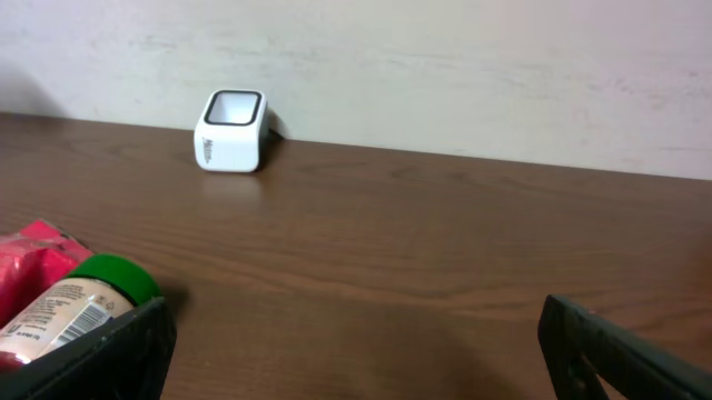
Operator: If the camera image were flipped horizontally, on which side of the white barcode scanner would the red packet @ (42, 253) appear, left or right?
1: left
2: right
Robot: 2: right
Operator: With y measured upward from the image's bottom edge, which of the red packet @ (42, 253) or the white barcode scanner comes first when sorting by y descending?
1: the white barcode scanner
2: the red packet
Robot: 1: the white barcode scanner
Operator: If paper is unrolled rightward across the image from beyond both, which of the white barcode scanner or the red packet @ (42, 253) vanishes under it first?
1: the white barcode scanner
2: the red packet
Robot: 2: the red packet
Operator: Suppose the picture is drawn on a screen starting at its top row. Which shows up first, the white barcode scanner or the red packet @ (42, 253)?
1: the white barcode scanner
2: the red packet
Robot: 1: the white barcode scanner
